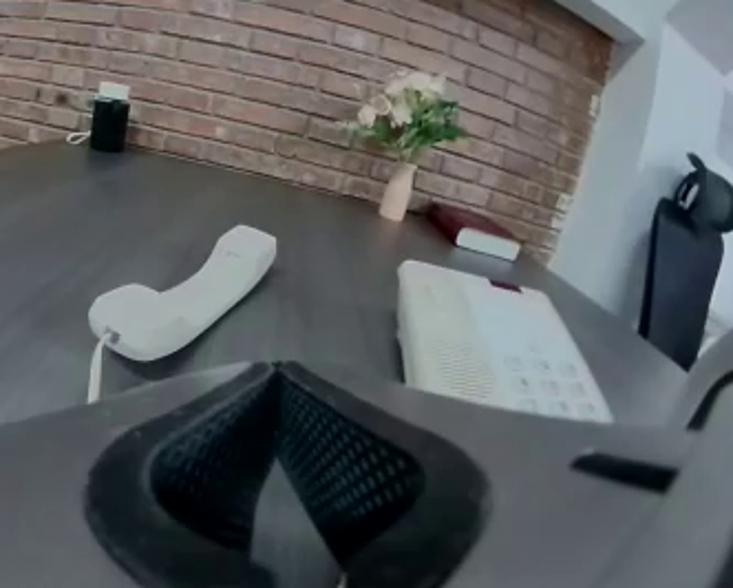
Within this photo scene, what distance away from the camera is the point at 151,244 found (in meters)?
0.308

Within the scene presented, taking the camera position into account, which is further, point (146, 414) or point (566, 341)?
point (566, 341)

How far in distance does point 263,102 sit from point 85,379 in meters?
0.725

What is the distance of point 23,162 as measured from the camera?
1.081 ft

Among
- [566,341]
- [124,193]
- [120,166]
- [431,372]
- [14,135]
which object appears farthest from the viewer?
[14,135]

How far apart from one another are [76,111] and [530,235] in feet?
4.459

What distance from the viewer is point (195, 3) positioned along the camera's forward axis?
503 millimetres

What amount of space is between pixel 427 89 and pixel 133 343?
638mm

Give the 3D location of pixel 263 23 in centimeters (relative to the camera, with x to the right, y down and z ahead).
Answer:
(-20.7, -61.7, 57.1)

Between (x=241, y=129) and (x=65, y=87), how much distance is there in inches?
20.30

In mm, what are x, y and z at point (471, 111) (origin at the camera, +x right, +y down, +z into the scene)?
(296, -451, 796)

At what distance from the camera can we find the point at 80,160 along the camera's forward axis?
0.434 meters

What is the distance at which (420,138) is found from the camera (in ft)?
2.154

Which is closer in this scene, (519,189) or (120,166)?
(120,166)

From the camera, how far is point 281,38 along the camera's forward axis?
601 millimetres

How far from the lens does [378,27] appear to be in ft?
2.097

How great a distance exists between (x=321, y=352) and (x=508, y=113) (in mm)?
866

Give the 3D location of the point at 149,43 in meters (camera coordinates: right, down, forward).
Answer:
(-0.498, -0.582, 0.520)

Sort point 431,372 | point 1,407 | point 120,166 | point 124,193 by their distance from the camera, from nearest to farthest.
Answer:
point 1,407
point 431,372
point 124,193
point 120,166

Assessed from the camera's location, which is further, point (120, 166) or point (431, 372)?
point (120, 166)

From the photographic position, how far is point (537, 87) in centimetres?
80.4

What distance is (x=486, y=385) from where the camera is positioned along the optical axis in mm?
232

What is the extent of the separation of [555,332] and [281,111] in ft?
2.304
